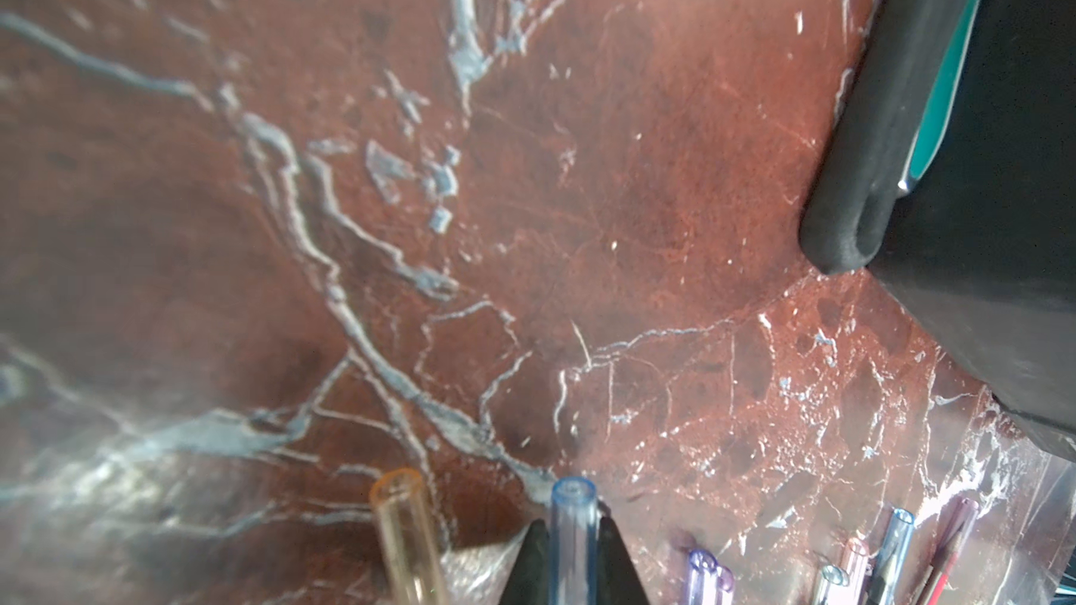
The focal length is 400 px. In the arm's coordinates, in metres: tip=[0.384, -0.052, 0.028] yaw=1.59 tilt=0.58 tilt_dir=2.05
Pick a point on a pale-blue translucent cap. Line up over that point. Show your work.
Pale-blue translucent cap: pixel (572, 559)
Going straight down, the gripper lands at: (572, 534)
Gap right in the picture ≈ -0.001 m
Gap up in the picture ≈ -0.005 m
Picture right, in the arm's axes = (cos(yaw), sin(yaw)) = (cos(1.59), sin(1.59)) = (-0.019, 1.000)
Picture up, in the arm's axes = (-sin(yaw), cos(yaw)) = (-1.000, -0.019)
Move = gap right × picture right + gap up × picture up = -0.001 × (-0.019, 1.000) + (-0.005) × (-1.000, -0.019) = (0.005, -0.001) m
Target = tip + move = (0.384, -0.052) + (0.005, -0.001) = (0.389, -0.053) m
Distance to move = √(0.005² + (-0.001)²) = 0.005 m
Already lined up (within 0.02 m)? 0.005 < 0.02, so yes
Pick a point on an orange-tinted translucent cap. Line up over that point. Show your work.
Orange-tinted translucent cap: pixel (406, 559)
Going straight down, the gripper lands at: (572, 534)
Gap right in the picture ≈ -0.035 m
Gap up in the picture ≈ 0.005 m (measured in the arm's xy plane; from this camera angle, the point appears below the landing spot)
Picture right, in the arm's axes = (cos(yaw), sin(yaw)) = (cos(1.59), sin(1.59)) = (-0.019, 1.000)
Picture up, in the arm's axes = (-sin(yaw), cos(yaw)) = (-1.000, -0.019)
Move = gap right × picture right + gap up × picture up = -0.035 × (-0.019, 1.000) + 0.005 × (-1.000, -0.019) = (-0.004, -0.035) m
Target = tip + move = (0.384, -0.052) + (-0.004, -0.035) = (0.380, -0.087) m
Distance to move = √((-0.004)² + (-0.035)²) = 0.035 m
Already lined up (within 0.02 m)? 0.035 ≥ 0.02, so no
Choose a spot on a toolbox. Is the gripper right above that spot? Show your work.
Toolbox: pixel (1023, 229)
Going straight down, the gripper lands at: (572, 534)
Gap right in the picture ≈ 0.124 m
Gap up in the picture ≈ 0.065 m
Picture right, in the arm's axes = (cos(yaw), sin(yaw)) = (cos(1.59), sin(1.59)) = (-0.019, 1.000)
Picture up, in the arm's axes = (-sin(yaw), cos(yaw)) = (-1.000, -0.019)
Move = gap right × picture right + gap up × picture up = 0.124 × (-0.019, 1.000) + 0.065 × (-1.000, -0.019) = (-0.067, 0.123) m
Target = tip + move = (0.384, -0.052) + (-0.067, 0.123) = (0.317, 0.071) m
Distance to move = √((-0.067)² + 0.123²) = 0.140 m
Lined up (within 0.02 m)? 0.140 ≥ 0.02, so no
